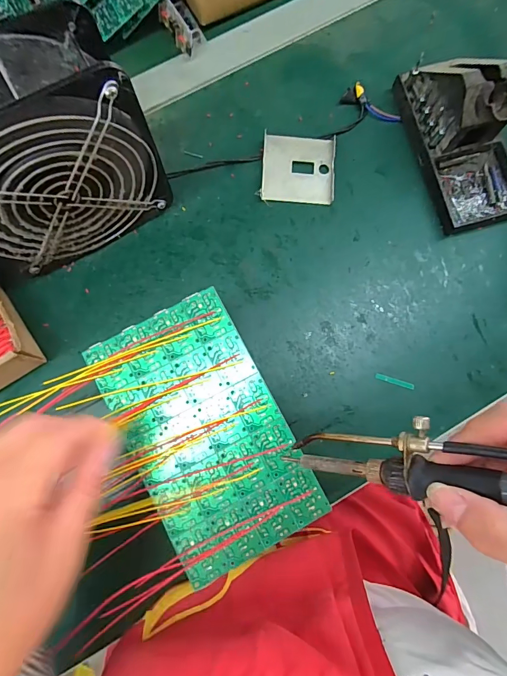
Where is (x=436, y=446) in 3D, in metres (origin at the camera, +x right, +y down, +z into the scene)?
(0.089, 0.053, 0.180)

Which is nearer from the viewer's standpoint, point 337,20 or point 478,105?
point 478,105

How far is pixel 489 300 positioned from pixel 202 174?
29.8 cm

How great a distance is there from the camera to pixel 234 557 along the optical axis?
24.3cm

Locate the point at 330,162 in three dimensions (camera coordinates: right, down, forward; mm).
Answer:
(74, -168, 373)

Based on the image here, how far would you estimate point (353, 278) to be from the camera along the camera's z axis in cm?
35.4

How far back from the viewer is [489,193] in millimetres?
364

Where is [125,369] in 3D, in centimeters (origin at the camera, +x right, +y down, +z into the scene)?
(-9.0, 2.3, 26.9)

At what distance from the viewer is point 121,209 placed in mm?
326

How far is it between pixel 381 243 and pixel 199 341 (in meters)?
0.205

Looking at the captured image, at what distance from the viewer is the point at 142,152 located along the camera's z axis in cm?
28.4

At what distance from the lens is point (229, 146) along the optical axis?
382 millimetres

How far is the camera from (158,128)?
1.269 ft

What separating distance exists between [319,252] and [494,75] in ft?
0.641

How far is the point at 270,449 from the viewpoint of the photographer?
0.258m

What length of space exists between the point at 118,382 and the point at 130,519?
3.62 inches

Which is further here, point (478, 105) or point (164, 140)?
point (164, 140)

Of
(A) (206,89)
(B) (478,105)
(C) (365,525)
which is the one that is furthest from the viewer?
(A) (206,89)

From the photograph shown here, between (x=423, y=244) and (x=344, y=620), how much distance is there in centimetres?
31.4

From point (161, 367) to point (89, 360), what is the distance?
2.02 inches

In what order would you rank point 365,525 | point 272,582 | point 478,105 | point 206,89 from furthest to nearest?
1. point 206,89
2. point 365,525
3. point 478,105
4. point 272,582

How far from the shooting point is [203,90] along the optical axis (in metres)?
0.398

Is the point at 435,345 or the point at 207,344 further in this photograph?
the point at 435,345
